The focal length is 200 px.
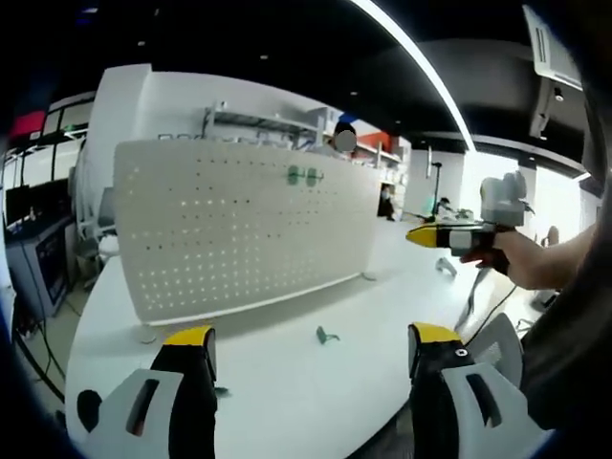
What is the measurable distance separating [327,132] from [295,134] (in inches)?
22.96

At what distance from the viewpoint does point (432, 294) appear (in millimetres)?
582

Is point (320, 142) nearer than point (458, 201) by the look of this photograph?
Yes

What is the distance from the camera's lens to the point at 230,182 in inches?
14.12

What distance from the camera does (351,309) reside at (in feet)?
1.636

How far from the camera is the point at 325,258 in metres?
0.576

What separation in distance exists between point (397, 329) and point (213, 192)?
19.73 inches

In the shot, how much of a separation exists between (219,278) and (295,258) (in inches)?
7.62

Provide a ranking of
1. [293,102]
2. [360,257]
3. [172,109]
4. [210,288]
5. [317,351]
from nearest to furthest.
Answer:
[317,351] < [210,288] < [360,257] < [172,109] < [293,102]

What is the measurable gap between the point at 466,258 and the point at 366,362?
25.7cm

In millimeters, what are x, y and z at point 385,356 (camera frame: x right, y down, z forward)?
(154, 246, 334)

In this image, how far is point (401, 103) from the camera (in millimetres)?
2865

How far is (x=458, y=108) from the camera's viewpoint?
239.8 cm

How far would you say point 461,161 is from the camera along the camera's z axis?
13.365 ft

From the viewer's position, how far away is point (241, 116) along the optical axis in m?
2.036

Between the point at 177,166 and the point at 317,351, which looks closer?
the point at 177,166

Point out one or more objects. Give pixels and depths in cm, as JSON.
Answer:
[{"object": "small green hook", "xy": [322, 335], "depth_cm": 38.1}, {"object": "white table", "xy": [287, 382], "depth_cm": 26.8}]

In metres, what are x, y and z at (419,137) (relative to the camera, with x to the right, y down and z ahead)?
(2.877, -2.517, 4.311)
